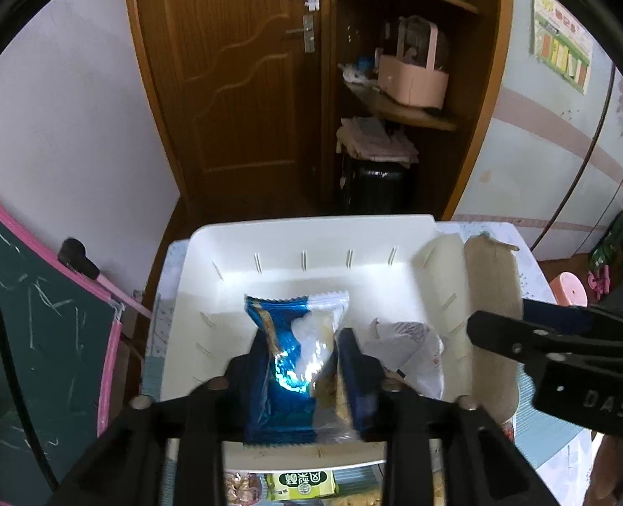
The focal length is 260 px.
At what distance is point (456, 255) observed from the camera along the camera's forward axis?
27.4 cm

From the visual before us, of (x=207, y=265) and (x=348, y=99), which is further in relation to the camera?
(x=348, y=99)

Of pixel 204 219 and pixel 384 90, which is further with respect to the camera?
pixel 204 219

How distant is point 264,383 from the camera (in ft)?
0.272

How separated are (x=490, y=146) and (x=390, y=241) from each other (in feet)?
2.185

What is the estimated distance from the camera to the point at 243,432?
60mm

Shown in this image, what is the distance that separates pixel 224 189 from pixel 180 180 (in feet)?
0.899

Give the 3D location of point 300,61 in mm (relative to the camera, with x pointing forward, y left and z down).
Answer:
(931, 38, -866)

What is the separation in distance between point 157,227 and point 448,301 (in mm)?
1277

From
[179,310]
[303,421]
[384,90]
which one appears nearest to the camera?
[303,421]

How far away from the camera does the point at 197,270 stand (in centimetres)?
26.5

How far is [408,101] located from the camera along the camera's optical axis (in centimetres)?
68.1

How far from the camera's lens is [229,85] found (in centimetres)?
98.6

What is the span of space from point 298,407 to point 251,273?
25.9 centimetres

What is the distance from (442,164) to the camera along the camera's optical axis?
787mm

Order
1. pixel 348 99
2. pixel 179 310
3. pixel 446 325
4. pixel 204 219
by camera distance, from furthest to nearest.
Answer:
1. pixel 204 219
2. pixel 348 99
3. pixel 446 325
4. pixel 179 310

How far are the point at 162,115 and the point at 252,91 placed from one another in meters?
0.475

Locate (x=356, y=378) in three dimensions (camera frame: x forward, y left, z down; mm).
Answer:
(79, -16, 42)

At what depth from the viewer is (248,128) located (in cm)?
118.0

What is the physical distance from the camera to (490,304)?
14.2cm

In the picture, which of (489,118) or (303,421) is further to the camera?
(489,118)

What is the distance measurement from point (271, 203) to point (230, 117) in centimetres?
53.3

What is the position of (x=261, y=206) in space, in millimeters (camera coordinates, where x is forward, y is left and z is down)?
(1412, 279, -262)
